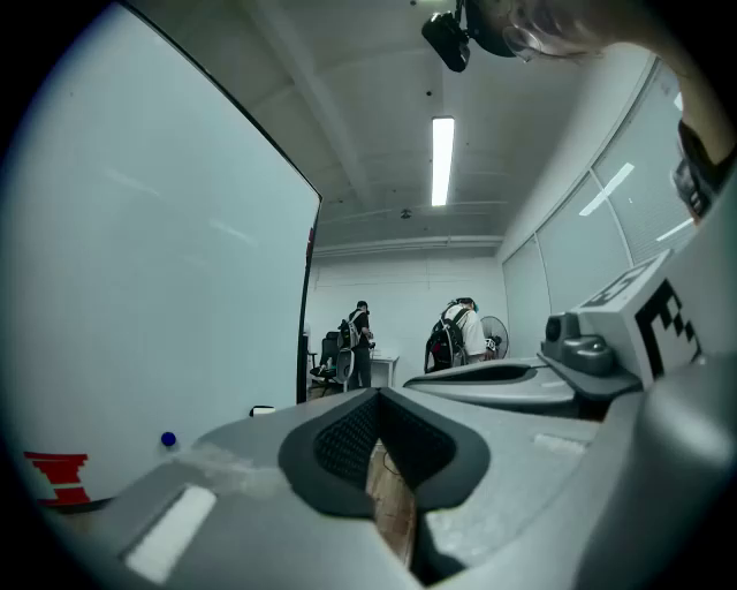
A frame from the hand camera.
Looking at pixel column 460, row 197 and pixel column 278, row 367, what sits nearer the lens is pixel column 278, row 367.
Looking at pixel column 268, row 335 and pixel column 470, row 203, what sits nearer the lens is pixel column 268, row 335.
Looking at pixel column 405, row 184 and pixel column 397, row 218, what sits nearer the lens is pixel column 405, row 184.
